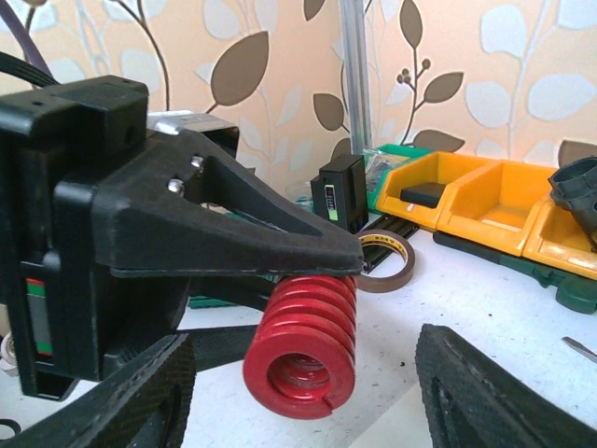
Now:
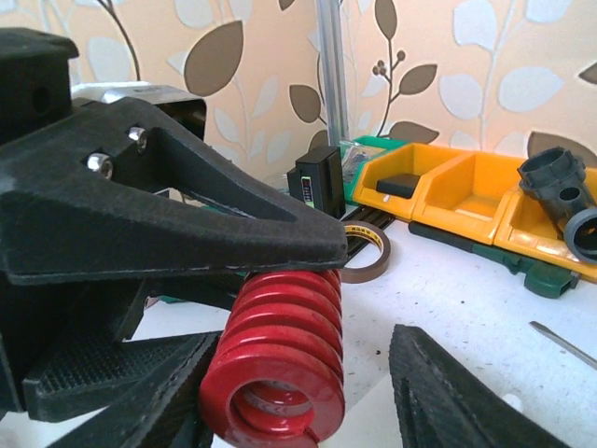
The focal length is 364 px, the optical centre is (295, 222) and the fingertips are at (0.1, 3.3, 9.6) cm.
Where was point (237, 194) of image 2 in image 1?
[273, 212]
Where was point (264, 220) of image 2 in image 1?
[297, 234]
